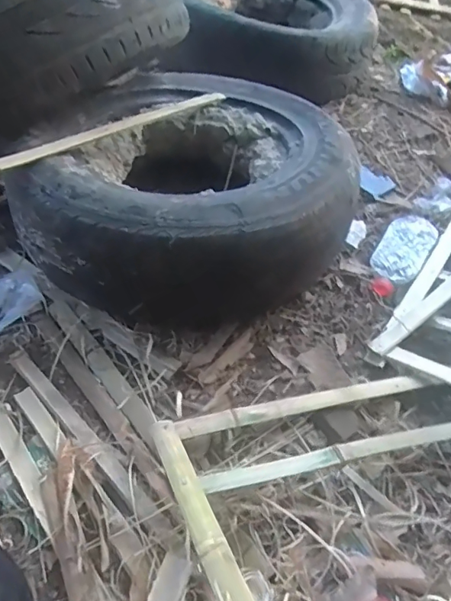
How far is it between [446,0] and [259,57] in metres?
1.161

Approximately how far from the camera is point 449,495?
0.625 metres

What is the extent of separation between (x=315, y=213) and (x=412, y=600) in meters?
0.486

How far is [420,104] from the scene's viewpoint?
1.426 metres

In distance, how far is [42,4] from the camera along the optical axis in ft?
2.289

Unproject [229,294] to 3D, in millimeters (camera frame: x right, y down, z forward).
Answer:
(5, -9, 715)

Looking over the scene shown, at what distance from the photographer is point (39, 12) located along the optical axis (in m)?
0.690

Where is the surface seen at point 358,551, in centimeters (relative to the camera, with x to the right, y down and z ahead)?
(14.9, 28.2, 55.7)

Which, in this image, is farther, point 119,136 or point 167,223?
point 119,136

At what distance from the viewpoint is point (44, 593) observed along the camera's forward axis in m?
0.519

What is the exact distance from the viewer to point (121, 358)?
722 mm

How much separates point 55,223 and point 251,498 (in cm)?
43.7

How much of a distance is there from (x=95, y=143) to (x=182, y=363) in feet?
1.322

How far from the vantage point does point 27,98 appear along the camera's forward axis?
80.1 cm

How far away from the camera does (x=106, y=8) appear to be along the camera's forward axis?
79.2 centimetres

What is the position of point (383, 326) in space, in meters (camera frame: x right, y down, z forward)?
(0.255, 0.043, 0.810)

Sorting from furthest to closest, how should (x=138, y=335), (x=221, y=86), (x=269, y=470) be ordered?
(x=221, y=86) → (x=138, y=335) → (x=269, y=470)

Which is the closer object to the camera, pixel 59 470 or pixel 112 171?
pixel 59 470

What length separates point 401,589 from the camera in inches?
21.06

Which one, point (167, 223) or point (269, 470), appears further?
point (167, 223)

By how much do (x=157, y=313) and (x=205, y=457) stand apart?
21.3 centimetres

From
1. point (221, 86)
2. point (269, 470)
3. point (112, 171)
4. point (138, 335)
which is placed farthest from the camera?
point (221, 86)

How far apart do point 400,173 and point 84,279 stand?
804 millimetres
